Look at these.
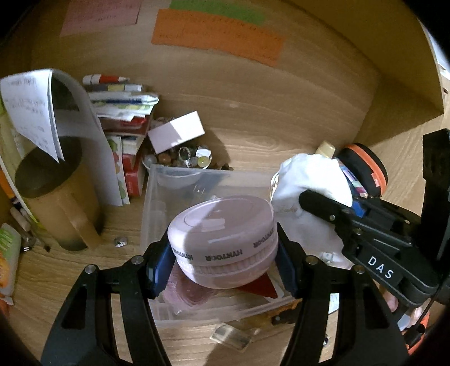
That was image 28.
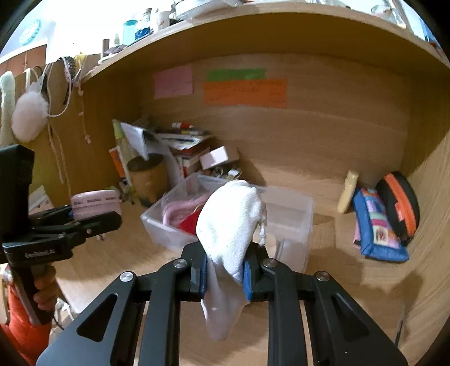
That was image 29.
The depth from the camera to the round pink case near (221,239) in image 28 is 0.069 m.
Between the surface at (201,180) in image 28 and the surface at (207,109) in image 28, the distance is 0.137 m.
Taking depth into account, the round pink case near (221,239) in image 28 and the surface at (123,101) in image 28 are 0.183 m apart.
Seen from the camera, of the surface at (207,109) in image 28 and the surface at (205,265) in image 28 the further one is the surface at (207,109) in image 28.
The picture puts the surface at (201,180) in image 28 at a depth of 0.213 m.
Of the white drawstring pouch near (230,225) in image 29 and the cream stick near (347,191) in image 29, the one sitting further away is the cream stick.
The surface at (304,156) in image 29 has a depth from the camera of 0.375 m.
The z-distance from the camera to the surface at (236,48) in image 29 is 0.265 m.
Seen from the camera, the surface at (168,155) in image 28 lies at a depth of 0.226 m.
